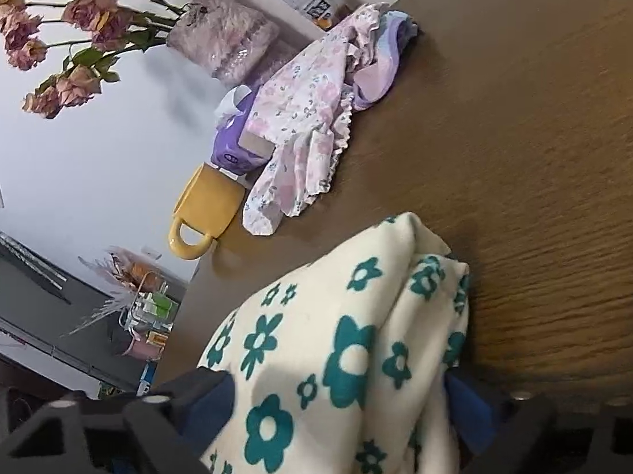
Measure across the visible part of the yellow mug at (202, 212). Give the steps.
Actual size ≈ 13.8 cm
Edges: (177, 255), (225, 175)
Size in the image = √((225 - 177)² + (255 - 175)²) = 93 px
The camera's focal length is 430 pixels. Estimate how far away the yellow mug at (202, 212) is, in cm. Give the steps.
Distance from the camera = focal length · actual size / size in the image = 430 · 13.8 / 93 = 63.8 cm
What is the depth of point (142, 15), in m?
0.522
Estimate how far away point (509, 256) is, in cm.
17.2
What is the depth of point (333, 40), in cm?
43.4
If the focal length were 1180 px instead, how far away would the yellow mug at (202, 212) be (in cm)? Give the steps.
Distance from the camera = focal length · actual size / size in the image = 1180 · 13.8 / 93 = 175.1 cm
